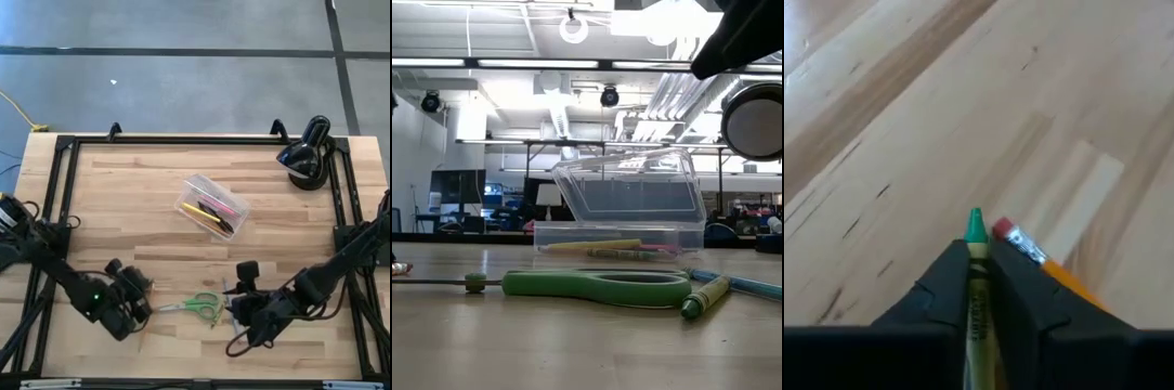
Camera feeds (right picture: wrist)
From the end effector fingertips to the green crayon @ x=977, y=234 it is 8 mm.
